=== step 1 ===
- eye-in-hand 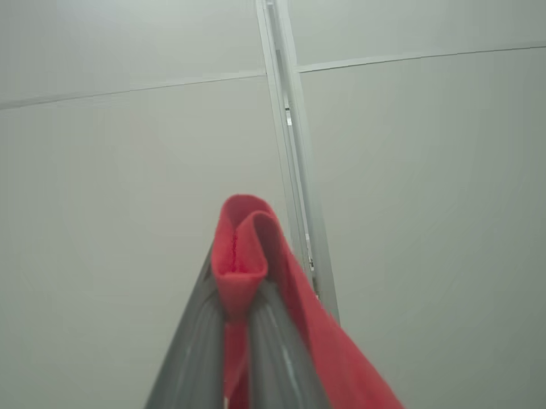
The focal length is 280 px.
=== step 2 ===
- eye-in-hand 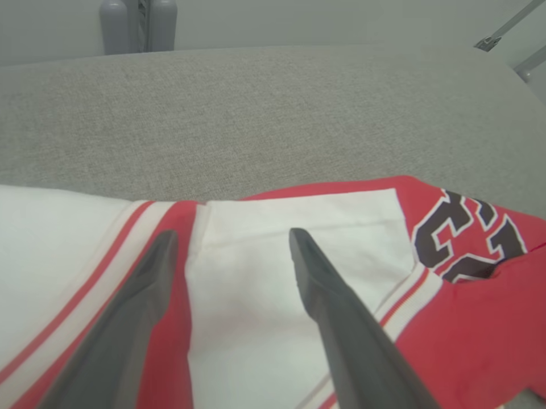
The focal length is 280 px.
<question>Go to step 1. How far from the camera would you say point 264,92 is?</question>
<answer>62.1 centimeters</answer>
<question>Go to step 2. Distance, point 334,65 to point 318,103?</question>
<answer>6.1 centimeters</answer>
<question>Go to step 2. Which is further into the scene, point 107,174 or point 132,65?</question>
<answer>point 132,65</answer>
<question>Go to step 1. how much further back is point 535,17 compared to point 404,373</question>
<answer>14.6 centimeters</answer>
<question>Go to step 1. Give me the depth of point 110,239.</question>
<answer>54.1 centimeters</answer>
